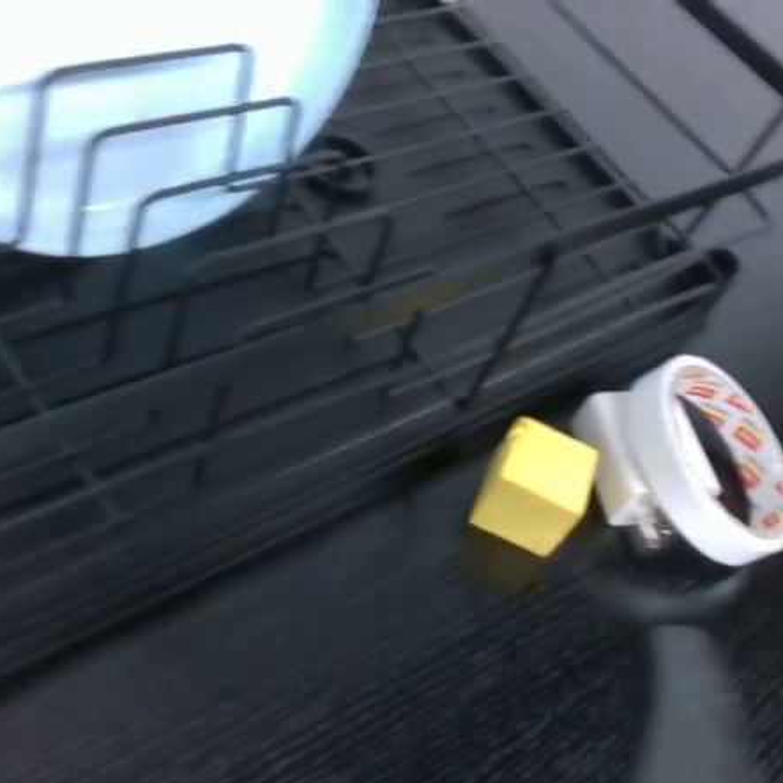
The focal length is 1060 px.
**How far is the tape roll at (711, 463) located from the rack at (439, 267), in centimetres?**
Around 16.6 cm, point to point.

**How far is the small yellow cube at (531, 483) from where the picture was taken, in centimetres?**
The small yellow cube at (531, 483) sits about 42.9 cm away.

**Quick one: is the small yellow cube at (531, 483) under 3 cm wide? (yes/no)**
No.

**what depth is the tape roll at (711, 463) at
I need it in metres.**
It's about 0.510 m away.

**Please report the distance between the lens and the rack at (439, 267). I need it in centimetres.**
Approximately 53.7 cm.

